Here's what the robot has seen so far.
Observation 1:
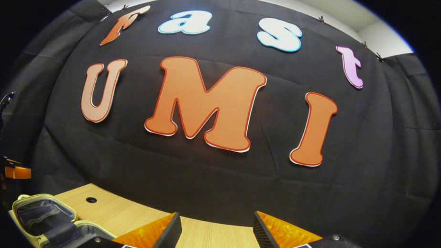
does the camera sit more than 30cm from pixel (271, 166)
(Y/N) Y
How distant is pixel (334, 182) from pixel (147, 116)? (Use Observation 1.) 78.6cm
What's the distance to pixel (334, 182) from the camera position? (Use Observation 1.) 46.8cm
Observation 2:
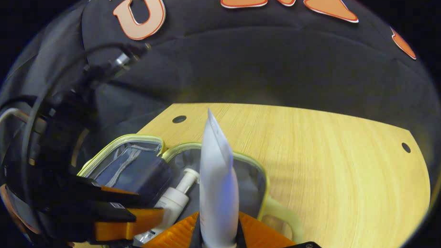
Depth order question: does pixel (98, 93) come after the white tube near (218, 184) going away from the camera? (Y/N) Y
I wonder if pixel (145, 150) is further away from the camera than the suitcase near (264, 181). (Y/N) Y
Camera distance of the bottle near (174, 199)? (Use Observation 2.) 20.9cm
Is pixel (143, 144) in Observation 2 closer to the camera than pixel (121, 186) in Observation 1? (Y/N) Y
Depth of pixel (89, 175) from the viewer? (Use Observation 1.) 47.6cm
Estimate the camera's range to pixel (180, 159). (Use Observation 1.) 47.2cm
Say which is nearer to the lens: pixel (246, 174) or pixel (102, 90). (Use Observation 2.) pixel (246, 174)
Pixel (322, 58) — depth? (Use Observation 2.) 30.5cm
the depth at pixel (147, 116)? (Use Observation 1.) 46.8cm
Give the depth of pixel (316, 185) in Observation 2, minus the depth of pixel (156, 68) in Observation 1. -24.1cm
